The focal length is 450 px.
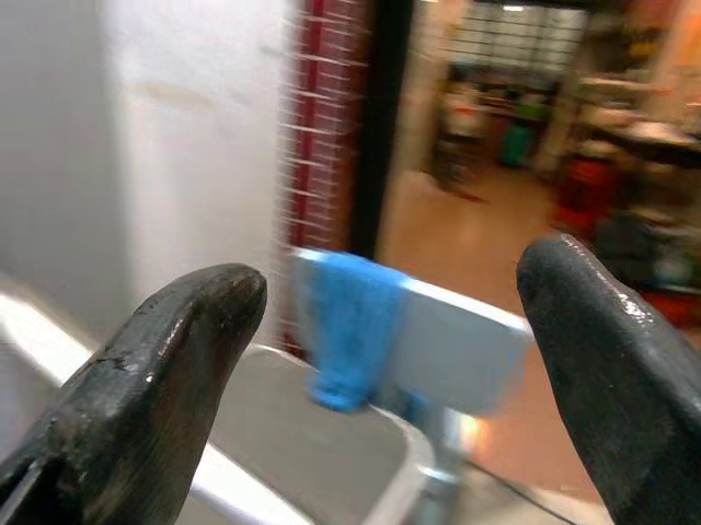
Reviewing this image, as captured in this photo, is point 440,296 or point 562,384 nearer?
point 562,384

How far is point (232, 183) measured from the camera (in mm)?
833

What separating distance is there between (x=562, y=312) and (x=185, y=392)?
67 millimetres

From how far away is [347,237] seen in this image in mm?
832

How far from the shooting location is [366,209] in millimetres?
830

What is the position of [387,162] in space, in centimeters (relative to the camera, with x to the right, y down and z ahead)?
(7.0, -17.6, 82.5)

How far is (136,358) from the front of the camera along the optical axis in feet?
0.206

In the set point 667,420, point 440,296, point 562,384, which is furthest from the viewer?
point 440,296

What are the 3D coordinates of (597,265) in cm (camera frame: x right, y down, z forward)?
(4.6, 0.2, 8.2)

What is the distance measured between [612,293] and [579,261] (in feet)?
0.036

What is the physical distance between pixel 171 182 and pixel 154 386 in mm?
861

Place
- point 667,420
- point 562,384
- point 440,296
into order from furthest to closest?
point 440,296, point 562,384, point 667,420

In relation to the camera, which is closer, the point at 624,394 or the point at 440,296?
the point at 624,394

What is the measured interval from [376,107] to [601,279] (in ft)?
2.506

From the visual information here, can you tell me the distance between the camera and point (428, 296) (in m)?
0.623

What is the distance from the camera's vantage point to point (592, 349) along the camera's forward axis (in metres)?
0.073

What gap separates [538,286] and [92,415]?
8.1cm

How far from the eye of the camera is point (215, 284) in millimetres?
84

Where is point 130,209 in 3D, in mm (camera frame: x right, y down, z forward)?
(-408, -88, 824)

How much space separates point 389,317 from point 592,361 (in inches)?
23.13

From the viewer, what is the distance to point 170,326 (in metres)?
0.069

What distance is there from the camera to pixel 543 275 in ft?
0.295

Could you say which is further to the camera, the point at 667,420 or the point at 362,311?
the point at 362,311
